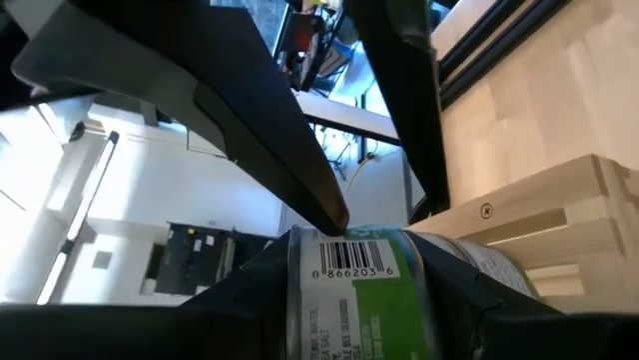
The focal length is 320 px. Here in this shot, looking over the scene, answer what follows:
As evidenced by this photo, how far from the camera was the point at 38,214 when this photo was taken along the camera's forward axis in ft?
9.957

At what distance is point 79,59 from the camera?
2.47 inches

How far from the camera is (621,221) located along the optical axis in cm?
12.4

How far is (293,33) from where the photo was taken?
2.235 m

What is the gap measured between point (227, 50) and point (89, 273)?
3936mm

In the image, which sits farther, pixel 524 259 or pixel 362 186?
pixel 362 186

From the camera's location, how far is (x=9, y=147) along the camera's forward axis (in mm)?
2523

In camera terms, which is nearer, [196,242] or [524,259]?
[524,259]

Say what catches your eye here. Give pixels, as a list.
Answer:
- barcoded label band [349, 272]

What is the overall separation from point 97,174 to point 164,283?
1.496 meters

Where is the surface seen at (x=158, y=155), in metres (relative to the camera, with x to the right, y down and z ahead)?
(-1.868, -0.319, 3.654)

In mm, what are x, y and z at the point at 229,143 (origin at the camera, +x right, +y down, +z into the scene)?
(-22, -9, 75)

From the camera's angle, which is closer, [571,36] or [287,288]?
[287,288]

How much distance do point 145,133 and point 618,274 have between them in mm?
4203

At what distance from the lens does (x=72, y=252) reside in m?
3.047

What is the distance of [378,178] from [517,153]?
2077mm

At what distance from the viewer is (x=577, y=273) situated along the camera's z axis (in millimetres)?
130

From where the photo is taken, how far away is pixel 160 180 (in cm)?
356.0
